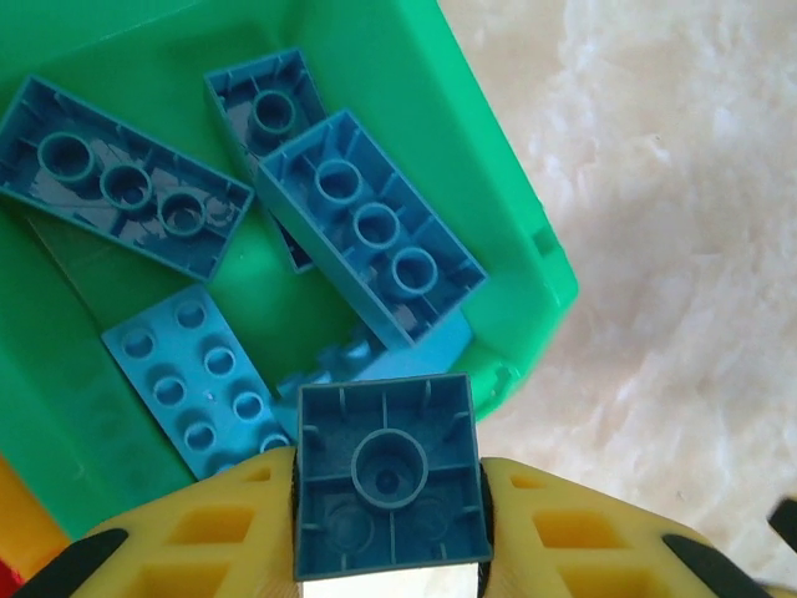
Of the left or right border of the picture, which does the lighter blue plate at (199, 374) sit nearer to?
Left.
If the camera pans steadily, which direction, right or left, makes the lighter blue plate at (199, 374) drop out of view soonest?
Right.
